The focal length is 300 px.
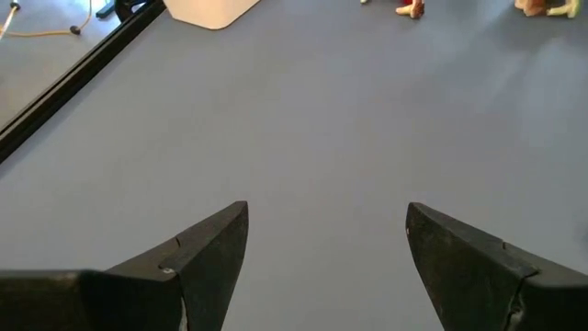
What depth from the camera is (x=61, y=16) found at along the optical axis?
2.45 meters

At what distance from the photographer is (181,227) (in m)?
0.27

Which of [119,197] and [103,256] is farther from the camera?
[119,197]

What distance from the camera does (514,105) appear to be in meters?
0.31

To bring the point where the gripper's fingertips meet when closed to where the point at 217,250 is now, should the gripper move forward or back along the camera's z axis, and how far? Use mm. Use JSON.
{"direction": "back", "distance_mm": 29}

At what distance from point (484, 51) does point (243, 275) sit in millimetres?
381

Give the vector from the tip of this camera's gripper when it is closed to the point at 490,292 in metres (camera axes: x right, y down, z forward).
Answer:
(0.032, 0.008, -0.045)

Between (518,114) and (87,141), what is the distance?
479mm

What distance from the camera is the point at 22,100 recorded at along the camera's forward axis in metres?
0.40

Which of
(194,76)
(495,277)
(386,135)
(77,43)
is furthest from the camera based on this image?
(77,43)

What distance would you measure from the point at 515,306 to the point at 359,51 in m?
0.38

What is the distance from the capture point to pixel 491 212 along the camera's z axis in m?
0.25

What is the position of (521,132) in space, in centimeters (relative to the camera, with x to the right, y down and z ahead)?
(22.0, -3.5, 28.9)

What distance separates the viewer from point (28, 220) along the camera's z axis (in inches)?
11.55

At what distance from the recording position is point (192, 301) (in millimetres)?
68

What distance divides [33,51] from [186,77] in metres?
2.62

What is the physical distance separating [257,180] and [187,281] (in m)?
0.23

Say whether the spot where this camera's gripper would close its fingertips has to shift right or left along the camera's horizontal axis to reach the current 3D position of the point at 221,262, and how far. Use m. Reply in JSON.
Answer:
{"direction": "left", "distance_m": 0.031}

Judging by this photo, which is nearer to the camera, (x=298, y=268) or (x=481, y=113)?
(x=298, y=268)

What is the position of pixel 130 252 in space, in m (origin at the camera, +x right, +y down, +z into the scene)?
(-0.147, 0.074, 0.261)

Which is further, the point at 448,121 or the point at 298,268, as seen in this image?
the point at 448,121

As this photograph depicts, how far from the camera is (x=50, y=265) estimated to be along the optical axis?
0.860 ft

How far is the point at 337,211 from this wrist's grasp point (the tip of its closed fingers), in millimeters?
156

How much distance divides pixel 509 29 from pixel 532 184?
24.3cm

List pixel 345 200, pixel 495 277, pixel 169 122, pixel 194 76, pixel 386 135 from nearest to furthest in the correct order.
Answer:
pixel 495 277 → pixel 345 200 → pixel 386 135 → pixel 169 122 → pixel 194 76

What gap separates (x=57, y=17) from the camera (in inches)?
95.82

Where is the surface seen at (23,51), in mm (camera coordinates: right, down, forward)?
(-2021, -864, 2182)
